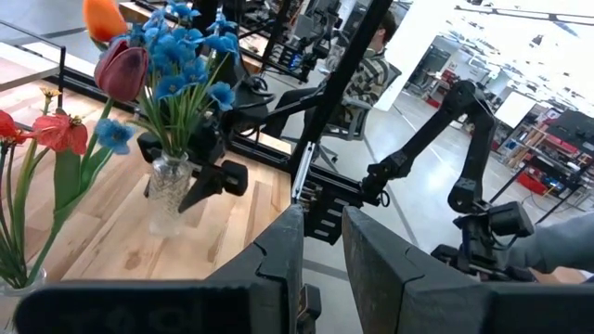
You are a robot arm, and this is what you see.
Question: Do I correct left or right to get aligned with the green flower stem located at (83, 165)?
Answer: Left

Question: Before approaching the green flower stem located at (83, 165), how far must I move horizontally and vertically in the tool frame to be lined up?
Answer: Left by 192 millimetres / down by 27 millimetres

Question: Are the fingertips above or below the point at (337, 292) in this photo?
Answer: Above

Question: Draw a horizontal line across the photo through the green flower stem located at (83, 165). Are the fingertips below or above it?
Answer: Below

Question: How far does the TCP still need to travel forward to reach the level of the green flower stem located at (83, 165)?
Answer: Roughly 140 millimetres

